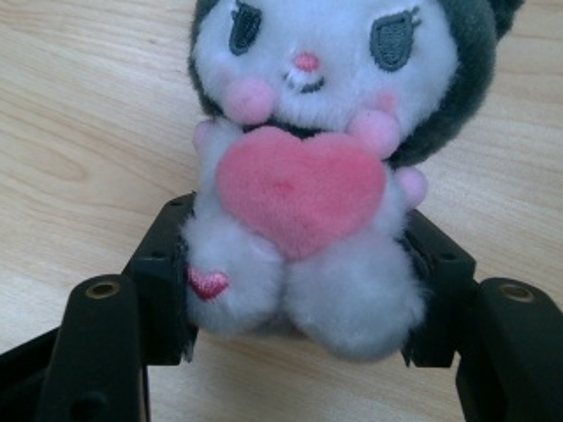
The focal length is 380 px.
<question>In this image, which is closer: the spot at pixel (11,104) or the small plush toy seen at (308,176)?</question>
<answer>Should be the small plush toy seen at (308,176).</answer>
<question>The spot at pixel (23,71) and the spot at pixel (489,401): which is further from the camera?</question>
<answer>The spot at pixel (23,71), by depth.</answer>
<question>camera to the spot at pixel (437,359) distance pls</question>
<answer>The spot at pixel (437,359) sits about 3.1 in away.</answer>
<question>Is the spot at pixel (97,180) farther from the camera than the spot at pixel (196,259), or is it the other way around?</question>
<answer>The spot at pixel (97,180) is the farther one.</answer>
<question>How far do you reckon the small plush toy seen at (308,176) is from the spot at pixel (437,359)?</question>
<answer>Around 1.8 in.</answer>
